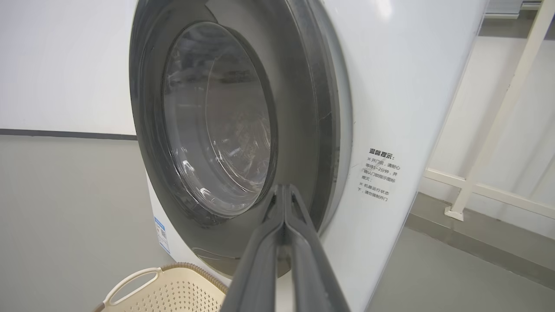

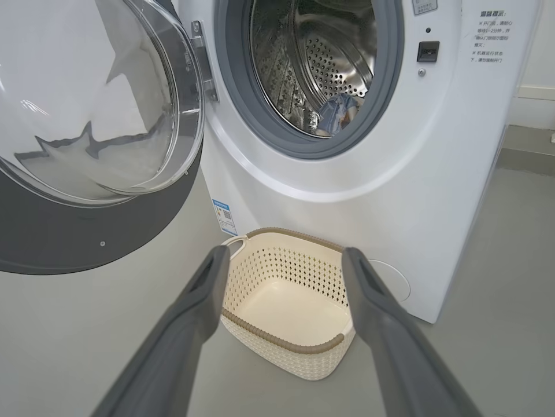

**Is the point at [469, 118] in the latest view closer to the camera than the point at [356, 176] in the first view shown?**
No

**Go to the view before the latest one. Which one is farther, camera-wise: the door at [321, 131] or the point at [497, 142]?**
The point at [497, 142]

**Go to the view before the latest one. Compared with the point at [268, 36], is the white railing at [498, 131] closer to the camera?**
No

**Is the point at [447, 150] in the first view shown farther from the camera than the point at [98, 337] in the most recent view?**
Yes

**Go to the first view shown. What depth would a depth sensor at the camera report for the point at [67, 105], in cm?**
~121.4 cm

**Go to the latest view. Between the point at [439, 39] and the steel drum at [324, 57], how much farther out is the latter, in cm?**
~36.7 cm

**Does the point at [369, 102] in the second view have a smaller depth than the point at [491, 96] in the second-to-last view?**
Yes

